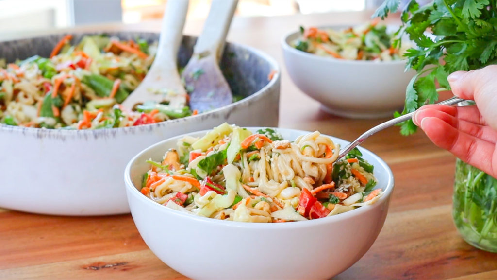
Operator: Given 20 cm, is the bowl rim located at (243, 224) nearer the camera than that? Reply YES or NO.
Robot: NO.
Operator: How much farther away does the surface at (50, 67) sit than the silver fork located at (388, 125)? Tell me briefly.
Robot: The surface at (50, 67) is farther by 26.7 cm.
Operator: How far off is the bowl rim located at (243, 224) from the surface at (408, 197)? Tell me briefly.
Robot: roughly 24.0 cm
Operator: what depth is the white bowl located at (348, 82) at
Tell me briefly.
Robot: 87.9 cm.
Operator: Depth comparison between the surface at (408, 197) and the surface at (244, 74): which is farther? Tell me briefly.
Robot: The surface at (244, 74) is further away.
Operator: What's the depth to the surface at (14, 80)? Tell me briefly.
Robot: Maybe 84.6 cm.
